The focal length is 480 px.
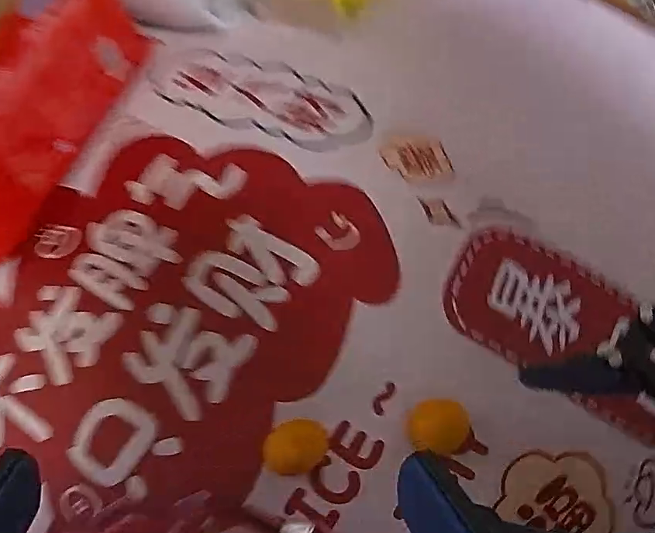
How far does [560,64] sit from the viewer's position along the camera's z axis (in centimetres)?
44.2

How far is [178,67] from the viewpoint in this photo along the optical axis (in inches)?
17.80

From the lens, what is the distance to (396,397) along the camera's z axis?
0.943 ft

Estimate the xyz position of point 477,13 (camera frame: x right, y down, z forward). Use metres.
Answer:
(0.190, -0.293, 0.483)

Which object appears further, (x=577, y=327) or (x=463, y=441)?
(x=577, y=327)

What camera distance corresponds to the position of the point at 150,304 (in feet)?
1.058

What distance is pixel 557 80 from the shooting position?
1.407ft

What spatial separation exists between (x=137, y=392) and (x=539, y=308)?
28.4cm

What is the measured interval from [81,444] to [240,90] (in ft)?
1.102

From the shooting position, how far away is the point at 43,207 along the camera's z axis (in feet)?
1.227

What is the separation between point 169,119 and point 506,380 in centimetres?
35.6

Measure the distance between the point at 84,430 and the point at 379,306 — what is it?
21.7 cm

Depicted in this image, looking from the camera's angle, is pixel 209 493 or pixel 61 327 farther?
pixel 61 327

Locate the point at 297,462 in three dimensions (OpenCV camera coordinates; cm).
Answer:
(-1.4, 10.8, 24.9)

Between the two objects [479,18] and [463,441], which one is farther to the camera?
[479,18]

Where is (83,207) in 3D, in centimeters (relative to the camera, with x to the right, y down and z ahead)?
(-20.6, -5.6, 37.1)

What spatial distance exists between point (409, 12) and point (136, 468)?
0.520 meters

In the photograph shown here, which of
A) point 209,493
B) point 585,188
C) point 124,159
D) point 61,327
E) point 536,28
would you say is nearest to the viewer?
point 209,493

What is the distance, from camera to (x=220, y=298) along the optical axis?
323 mm

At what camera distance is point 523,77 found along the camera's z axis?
1.403ft

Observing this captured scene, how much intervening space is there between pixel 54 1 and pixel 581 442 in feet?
1.717

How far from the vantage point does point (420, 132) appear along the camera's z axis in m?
0.391

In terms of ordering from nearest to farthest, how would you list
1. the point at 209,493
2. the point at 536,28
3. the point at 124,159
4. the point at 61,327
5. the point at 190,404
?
the point at 209,493 → the point at 190,404 → the point at 61,327 → the point at 124,159 → the point at 536,28
